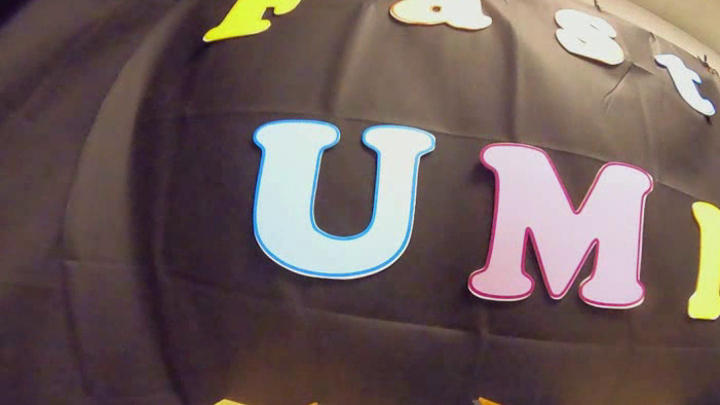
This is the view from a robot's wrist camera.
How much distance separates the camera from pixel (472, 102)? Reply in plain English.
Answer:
Maybe 57.2 centimeters.
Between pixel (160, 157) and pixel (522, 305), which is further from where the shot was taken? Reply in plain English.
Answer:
pixel (160, 157)
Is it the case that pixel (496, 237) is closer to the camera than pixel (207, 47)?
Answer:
yes
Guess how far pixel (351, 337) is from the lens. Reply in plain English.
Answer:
I'd say 51.9 centimeters.
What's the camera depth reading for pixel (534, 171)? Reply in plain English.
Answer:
The depth is 52.1 centimeters.
